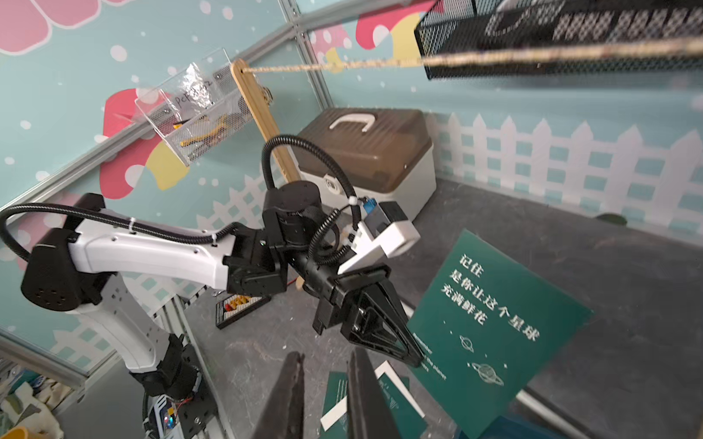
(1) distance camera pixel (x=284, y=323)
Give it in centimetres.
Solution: 63.8
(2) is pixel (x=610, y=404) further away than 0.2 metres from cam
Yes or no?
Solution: Yes
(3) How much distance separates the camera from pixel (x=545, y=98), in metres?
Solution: 0.556
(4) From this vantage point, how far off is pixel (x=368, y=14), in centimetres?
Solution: 67.7
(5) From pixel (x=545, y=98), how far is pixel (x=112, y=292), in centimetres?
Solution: 77.4
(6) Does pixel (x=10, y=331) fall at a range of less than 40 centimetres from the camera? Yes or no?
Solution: No
